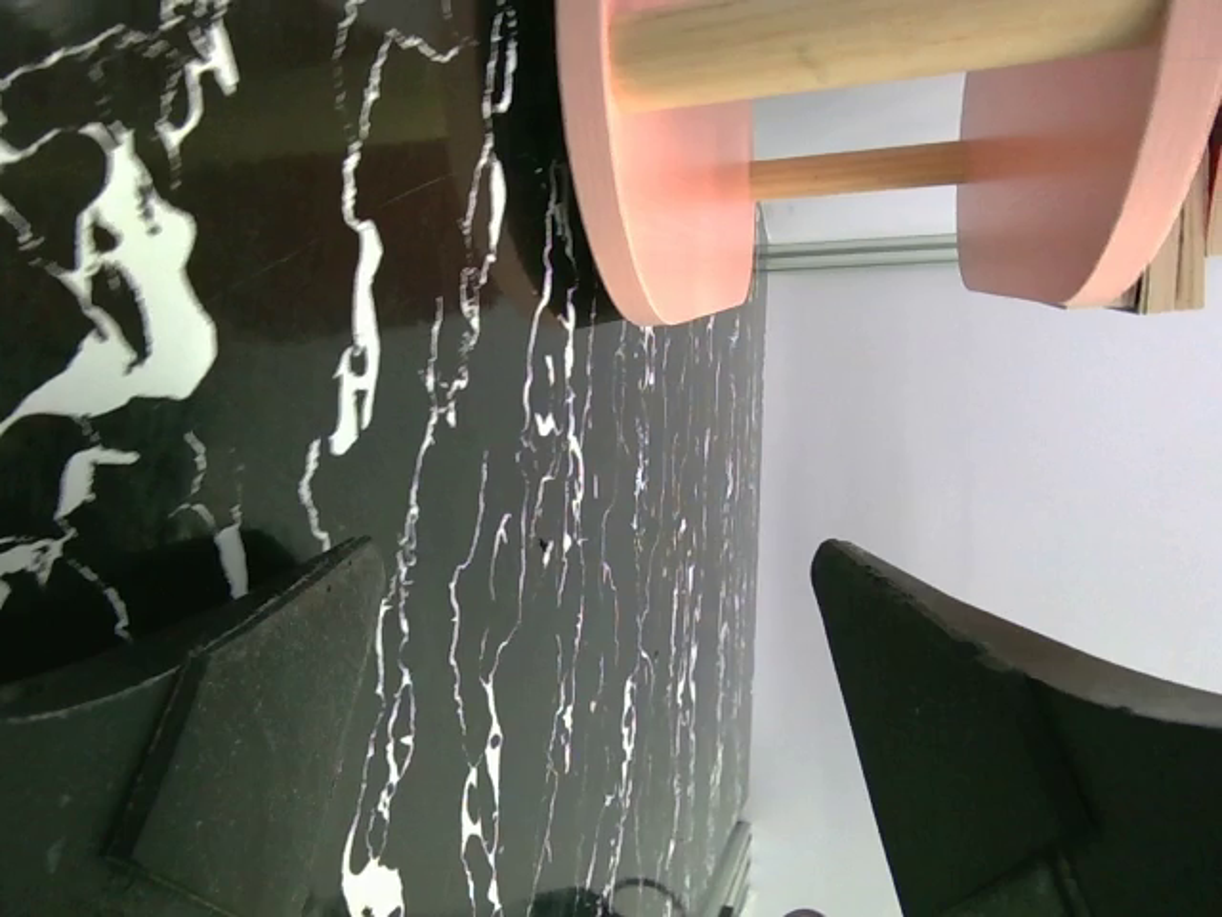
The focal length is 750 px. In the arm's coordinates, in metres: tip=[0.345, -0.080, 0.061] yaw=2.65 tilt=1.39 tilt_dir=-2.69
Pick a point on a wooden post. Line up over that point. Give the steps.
Wooden post: at (697, 52)
Where the gripper would land: (361, 552)
Error right in the picture ~ 0.074 m
Error up in the picture ~ 0.151 m
Picture right, in the arm's axes = (cos(yaw), sin(yaw)) = (cos(2.65), sin(2.65)) = (-0.882, 0.472)
Picture up, in the arm's axes = (-sin(yaw), cos(yaw)) = (-0.472, -0.882)
Move = error right * picture right + error up * picture up = 0.074 * (-0.882, 0.472) + 0.151 * (-0.472, -0.882) = (-0.137, -0.098) m
Goal = tip + move = (0.345, -0.080) + (-0.137, -0.098) = (0.208, -0.178) m
Length of the move = sqrt((-0.137)**2 + (-0.098)**2) = 0.168 m
Lined up already (within 0.02 m)? 0.168 >= 0.02, so no
